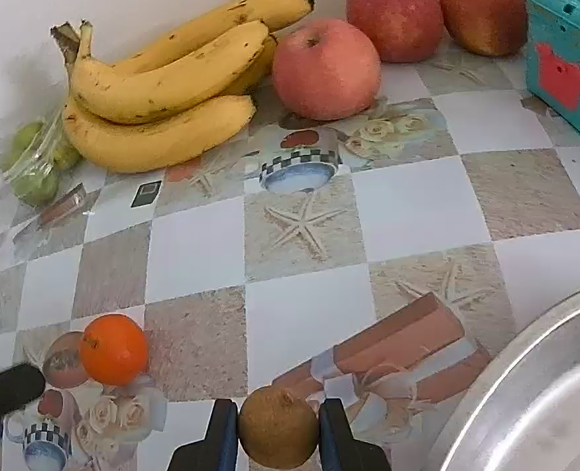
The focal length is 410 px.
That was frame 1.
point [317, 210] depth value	0.23 m
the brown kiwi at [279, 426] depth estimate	0.11 m
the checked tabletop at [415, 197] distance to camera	0.22 m
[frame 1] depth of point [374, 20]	0.26 m
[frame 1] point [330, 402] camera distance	0.11 m
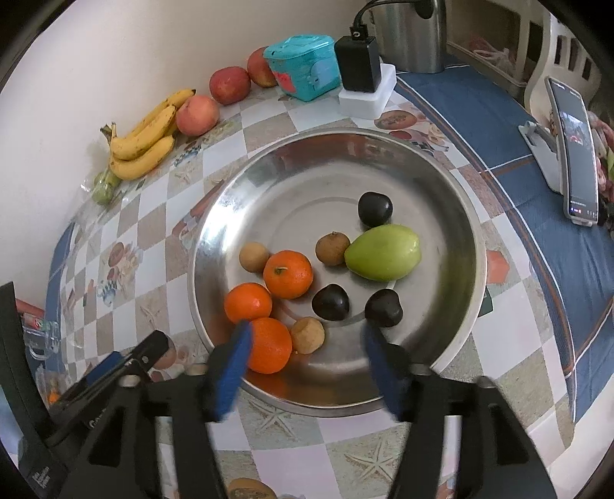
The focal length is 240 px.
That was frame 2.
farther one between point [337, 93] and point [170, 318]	Point [337, 93]
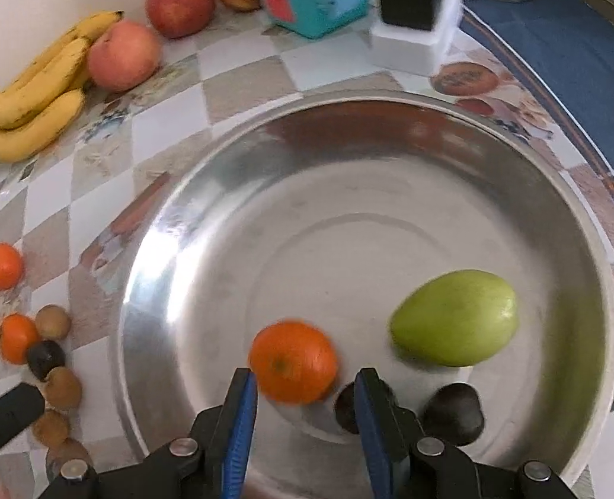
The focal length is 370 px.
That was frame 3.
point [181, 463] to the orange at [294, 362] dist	0.07 m
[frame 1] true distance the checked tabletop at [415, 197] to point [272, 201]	0.08 m
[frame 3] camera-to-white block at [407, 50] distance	0.21 m
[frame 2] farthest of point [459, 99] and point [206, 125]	Point [206, 125]
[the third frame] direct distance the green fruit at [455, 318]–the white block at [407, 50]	0.18 m
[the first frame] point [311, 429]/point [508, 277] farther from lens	Point [508, 277]
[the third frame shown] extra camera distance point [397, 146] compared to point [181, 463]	0.12 m
